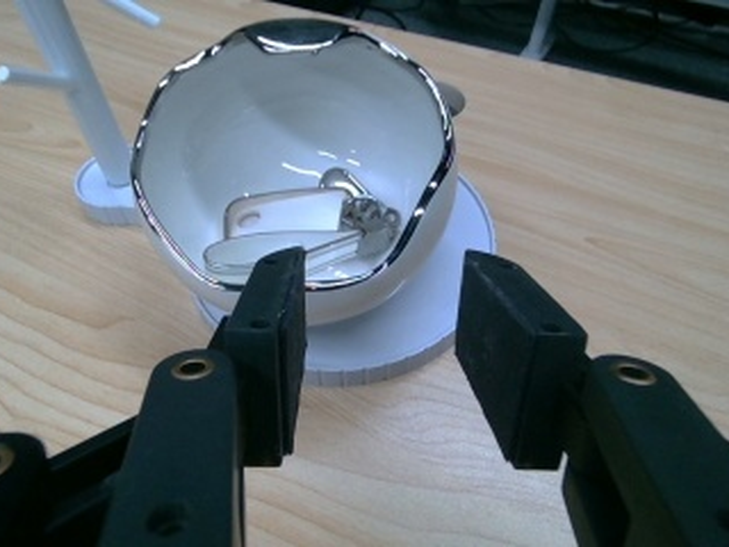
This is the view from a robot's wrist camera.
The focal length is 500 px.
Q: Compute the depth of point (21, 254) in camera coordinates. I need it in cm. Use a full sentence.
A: Measured from the camera, point (21, 254) is 28.2 centimeters away.
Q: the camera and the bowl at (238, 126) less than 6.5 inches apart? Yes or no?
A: no
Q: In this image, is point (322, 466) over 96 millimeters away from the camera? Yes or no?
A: yes
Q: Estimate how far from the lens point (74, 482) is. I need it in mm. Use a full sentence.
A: Point (74, 482) lies at roughly 62 millimeters from the camera.
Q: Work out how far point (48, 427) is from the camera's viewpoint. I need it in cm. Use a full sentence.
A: Measured from the camera, point (48, 427) is 22.0 centimeters away.
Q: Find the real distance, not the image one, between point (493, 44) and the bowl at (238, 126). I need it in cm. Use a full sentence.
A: Measured point to point, point (493, 44) and the bowl at (238, 126) are 163.3 centimeters apart.
